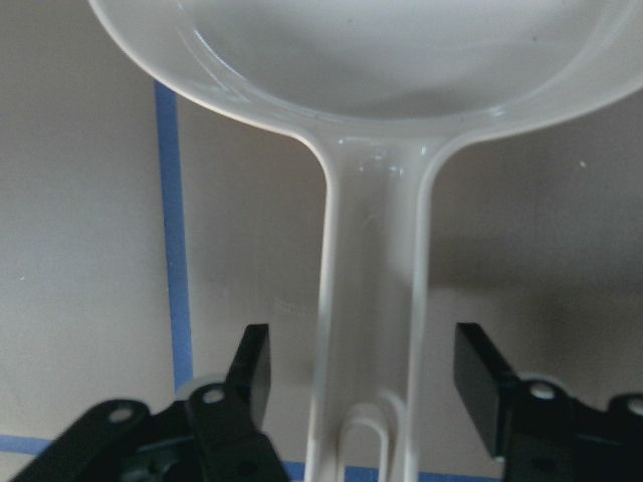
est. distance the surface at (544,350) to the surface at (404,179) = 10.9 centimeters
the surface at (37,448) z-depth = 23.6 centimeters
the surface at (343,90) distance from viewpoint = 19.0 centimeters
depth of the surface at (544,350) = 20.1 centimeters
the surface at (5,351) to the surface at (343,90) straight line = 20.7 centimeters
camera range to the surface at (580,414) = 10.1 centimeters
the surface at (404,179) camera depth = 15.0 centimeters
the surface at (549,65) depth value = 17.9 centimeters
